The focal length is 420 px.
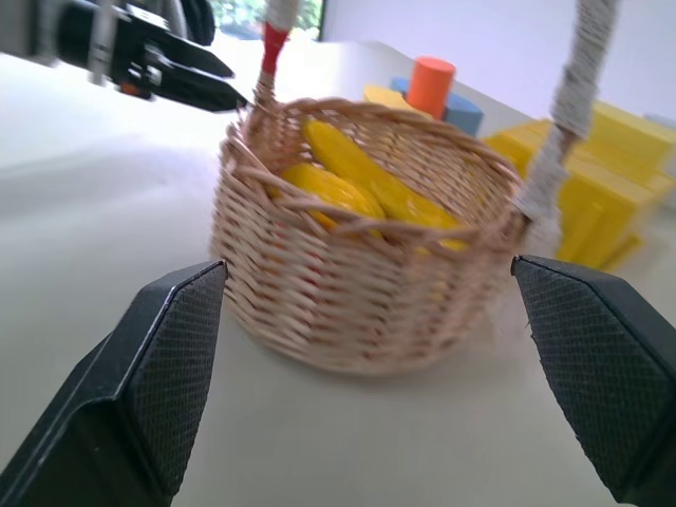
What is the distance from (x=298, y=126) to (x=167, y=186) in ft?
0.441

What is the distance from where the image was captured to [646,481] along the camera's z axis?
0.062m

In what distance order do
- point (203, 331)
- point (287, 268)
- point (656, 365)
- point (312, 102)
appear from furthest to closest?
point (312, 102) > point (287, 268) > point (203, 331) > point (656, 365)

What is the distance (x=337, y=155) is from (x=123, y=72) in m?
0.156

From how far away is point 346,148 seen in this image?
328mm

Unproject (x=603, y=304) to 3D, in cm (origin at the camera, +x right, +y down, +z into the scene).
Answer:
(4.6, 0.9, 7.0)

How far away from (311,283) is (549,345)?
0.128 meters

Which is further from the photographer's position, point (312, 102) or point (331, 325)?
point (312, 102)

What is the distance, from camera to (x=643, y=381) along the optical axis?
6.1 cm

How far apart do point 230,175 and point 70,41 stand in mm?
154

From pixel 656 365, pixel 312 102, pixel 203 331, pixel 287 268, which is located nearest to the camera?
pixel 656 365

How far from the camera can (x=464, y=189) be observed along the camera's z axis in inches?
12.93

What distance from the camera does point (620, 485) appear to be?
6.5cm

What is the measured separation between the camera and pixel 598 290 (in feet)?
0.240

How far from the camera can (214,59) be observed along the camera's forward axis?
30.3 centimetres

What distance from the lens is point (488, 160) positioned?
0.309m

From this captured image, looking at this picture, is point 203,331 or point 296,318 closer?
point 203,331

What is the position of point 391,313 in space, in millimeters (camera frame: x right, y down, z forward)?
(29, 30, 205)

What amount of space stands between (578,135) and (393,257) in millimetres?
98

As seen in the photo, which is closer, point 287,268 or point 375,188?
point 287,268

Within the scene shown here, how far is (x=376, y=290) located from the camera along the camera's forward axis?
19.7 centimetres

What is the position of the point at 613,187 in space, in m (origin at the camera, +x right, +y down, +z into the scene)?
(0.235, -0.054, 0.345)
